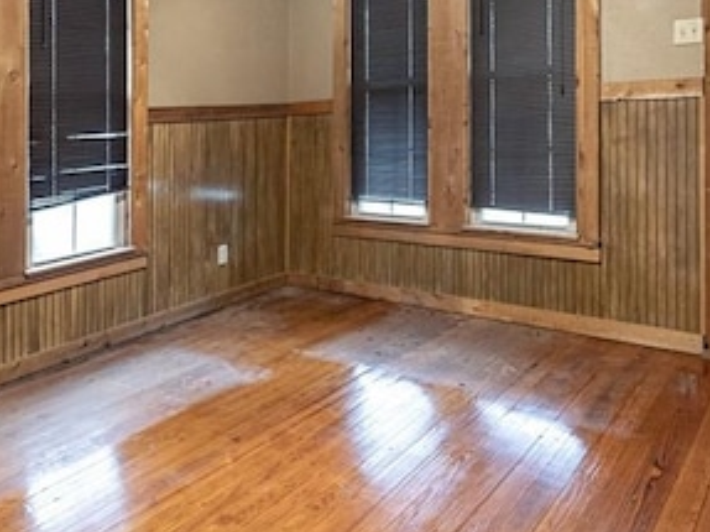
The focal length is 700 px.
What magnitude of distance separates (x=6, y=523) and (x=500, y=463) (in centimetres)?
156

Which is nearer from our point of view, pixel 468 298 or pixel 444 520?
pixel 444 520

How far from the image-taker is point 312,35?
4601 mm

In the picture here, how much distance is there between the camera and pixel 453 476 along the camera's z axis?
2.44m

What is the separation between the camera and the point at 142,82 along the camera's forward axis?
146 inches

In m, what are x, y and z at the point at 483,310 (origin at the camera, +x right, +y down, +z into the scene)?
(0.73, 0.23, 4.20)

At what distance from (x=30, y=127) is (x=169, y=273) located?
1.19 m

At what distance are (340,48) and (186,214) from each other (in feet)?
4.91

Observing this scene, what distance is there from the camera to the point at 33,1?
3.13m

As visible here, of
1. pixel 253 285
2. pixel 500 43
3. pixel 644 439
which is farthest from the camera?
pixel 253 285

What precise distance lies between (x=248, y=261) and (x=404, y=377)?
5.50ft

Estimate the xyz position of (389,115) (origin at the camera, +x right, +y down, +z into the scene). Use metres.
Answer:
(0.22, -0.99, 4.46)

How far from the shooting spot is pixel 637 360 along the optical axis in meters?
3.49

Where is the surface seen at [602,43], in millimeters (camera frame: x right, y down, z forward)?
(1246, -1142, 3533)

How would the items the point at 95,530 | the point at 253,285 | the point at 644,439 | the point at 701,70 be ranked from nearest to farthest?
the point at 95,530 < the point at 644,439 < the point at 701,70 < the point at 253,285

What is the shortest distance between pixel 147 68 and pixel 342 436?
227cm

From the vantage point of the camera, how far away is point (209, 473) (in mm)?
2424

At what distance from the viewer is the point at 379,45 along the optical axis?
441 centimetres

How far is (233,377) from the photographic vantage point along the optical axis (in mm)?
3280

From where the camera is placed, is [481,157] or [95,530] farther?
[481,157]

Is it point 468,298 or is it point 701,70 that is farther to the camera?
point 468,298

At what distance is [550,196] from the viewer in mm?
3916

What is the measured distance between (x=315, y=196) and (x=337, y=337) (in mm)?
1282
